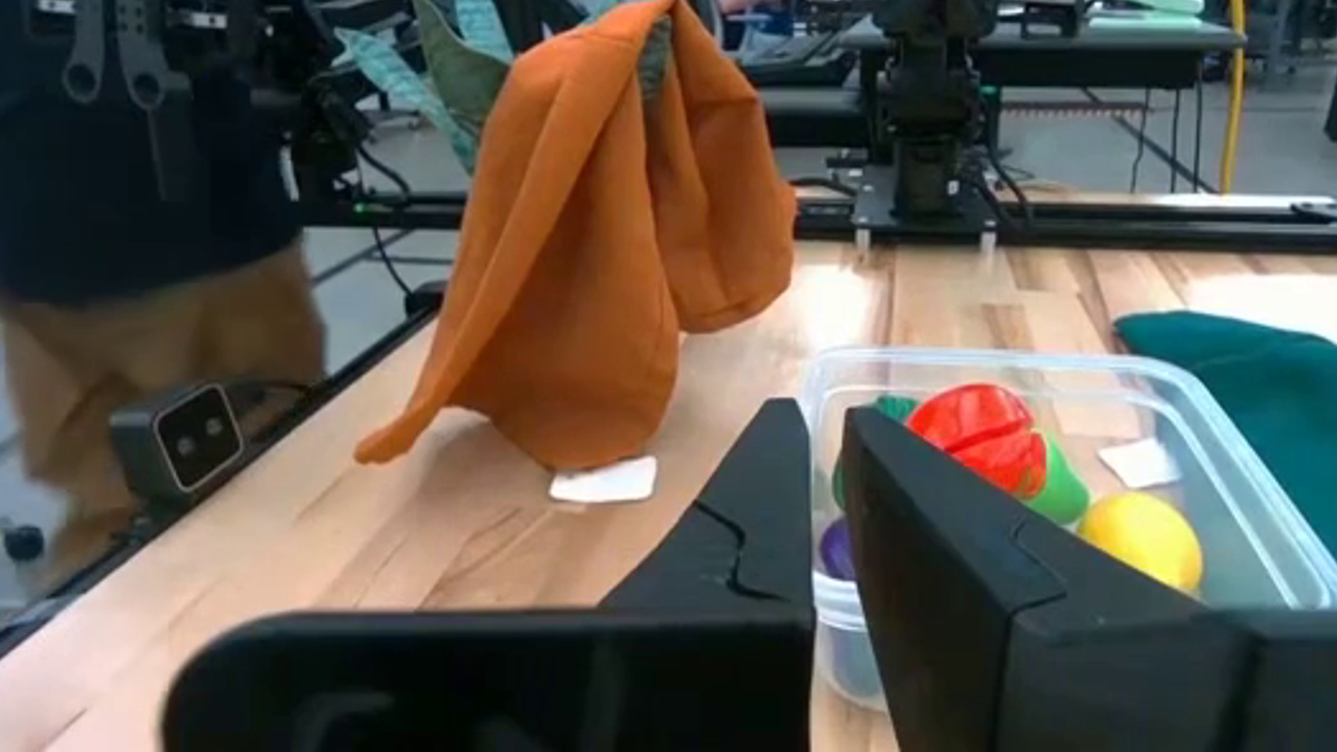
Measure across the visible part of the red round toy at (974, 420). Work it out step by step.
True size ≈ 4.7 cm
Opposite edges: (936, 395), (1045, 466)
Size in the image = √((1045 - 936)² + (466 - 395)²) = 130 px
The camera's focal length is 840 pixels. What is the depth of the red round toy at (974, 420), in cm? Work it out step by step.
Depth = focal length × true size / size in the image = 840 × 4.7 / 130 = 30.4 cm
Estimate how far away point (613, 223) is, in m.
0.405
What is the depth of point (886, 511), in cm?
8.3
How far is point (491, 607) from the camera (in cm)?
33.8
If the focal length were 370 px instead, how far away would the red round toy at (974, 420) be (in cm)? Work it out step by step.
Depth = focal length × true size / size in the image = 370 × 4.7 / 130 = 13.4 cm
